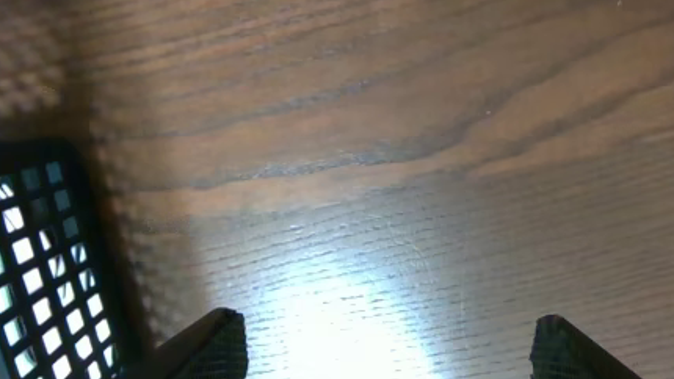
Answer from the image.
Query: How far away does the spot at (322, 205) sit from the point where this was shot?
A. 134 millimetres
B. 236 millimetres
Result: B.
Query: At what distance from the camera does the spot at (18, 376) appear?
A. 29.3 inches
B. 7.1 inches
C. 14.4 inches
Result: B.
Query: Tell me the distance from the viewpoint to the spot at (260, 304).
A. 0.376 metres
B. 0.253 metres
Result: B.
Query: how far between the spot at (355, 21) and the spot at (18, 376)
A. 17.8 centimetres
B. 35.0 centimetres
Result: A.
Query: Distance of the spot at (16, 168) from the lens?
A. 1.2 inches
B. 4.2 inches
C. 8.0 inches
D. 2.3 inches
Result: C.
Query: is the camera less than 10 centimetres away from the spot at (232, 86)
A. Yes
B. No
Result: B.
